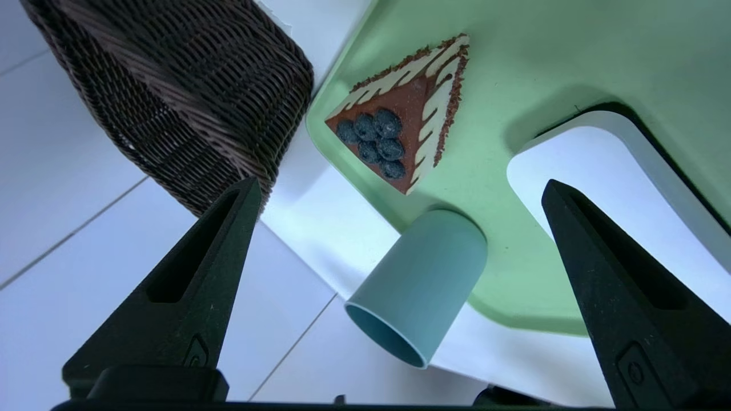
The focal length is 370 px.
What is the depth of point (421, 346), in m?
0.235
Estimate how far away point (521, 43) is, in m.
0.166
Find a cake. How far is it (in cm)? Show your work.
Location: (392, 119)
Edge pixels: (362, 161), (468, 46)
Apparent size = sqrt((468 - 362)^2 + (161 - 46)^2) = 156 px
Physical size: about 8.3 cm
Depth = focal length * physical size / apparent size = 370 * 8.3 / 156 = 19.7 cm
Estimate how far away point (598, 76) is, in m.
0.154
